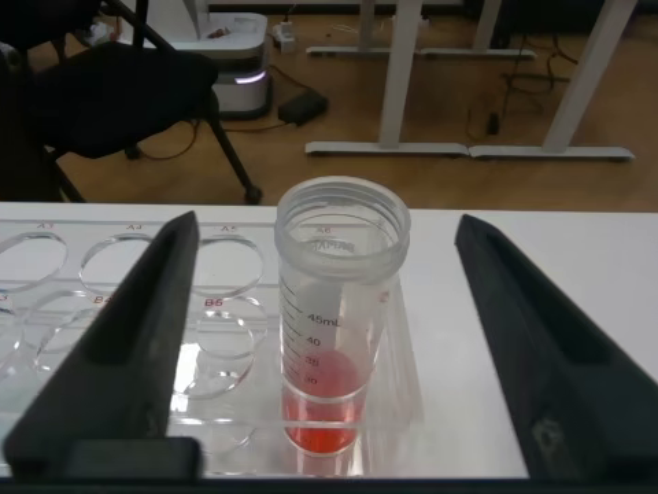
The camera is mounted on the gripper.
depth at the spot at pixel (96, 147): 0.85 meters.
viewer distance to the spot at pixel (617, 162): 1.68 meters.
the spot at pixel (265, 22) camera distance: 1.81 meters.
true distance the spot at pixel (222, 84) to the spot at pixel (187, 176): 0.42 meters.
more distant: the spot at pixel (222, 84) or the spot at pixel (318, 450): The spot at pixel (222, 84).
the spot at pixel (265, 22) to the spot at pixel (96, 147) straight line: 1.22 meters.
